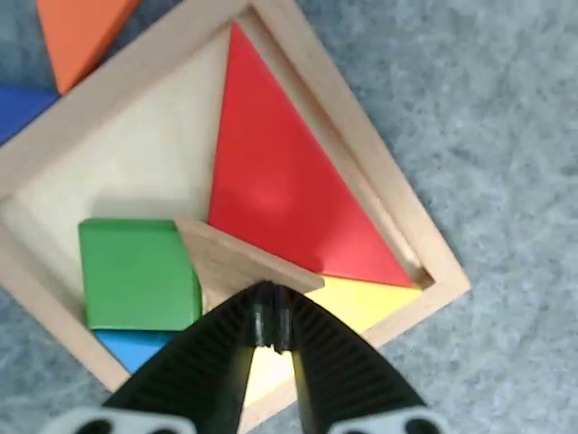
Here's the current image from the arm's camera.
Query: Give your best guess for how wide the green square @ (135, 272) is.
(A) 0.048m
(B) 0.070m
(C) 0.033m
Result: (C) 0.033m
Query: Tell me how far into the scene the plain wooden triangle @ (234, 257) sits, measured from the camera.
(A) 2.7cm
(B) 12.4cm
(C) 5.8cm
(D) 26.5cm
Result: (B) 12.4cm
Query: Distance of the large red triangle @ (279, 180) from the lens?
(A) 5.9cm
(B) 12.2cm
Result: (B) 12.2cm
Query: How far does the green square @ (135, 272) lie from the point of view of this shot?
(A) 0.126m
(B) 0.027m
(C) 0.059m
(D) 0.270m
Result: (A) 0.126m
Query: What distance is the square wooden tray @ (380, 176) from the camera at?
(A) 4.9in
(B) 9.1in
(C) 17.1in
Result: (A) 4.9in
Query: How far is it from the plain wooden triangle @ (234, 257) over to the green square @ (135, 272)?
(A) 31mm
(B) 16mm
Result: (A) 31mm
